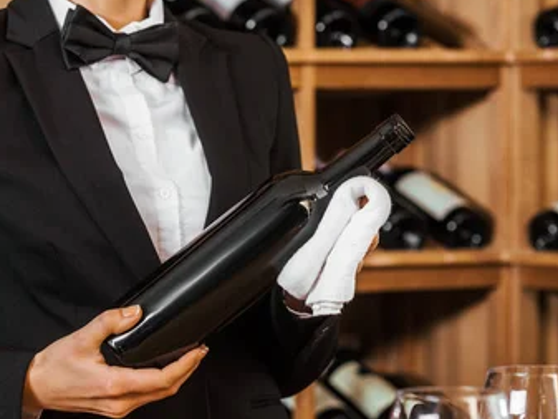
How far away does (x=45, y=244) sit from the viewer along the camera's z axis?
1.25 m

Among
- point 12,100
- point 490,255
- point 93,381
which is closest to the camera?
point 93,381

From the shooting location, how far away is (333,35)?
2.67 meters

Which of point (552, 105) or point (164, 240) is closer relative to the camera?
point (164, 240)

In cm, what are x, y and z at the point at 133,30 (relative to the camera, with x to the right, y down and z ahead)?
(-15, -18, 139)

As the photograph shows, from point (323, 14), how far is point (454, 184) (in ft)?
1.58

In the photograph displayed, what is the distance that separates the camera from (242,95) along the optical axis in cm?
145

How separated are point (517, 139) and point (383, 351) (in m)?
0.60

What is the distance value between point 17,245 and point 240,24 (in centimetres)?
133

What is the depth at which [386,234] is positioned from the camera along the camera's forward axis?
8.89ft

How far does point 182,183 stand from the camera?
4.48 ft

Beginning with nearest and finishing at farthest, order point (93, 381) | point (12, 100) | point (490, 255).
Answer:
point (93, 381), point (12, 100), point (490, 255)

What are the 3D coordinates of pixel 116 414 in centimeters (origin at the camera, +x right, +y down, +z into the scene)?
(-13, 17, 111)

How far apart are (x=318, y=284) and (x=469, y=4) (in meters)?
1.77

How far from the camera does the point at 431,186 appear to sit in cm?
278

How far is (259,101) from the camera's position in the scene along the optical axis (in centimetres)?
147

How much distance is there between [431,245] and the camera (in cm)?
276

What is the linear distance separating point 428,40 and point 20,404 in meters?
1.89

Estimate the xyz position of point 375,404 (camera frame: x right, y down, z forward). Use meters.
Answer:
(0.19, 0.38, 2.69)

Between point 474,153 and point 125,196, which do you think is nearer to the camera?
point 125,196

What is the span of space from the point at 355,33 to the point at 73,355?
1686 mm

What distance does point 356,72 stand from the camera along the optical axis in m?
2.62

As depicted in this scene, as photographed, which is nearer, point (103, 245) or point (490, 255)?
point (103, 245)
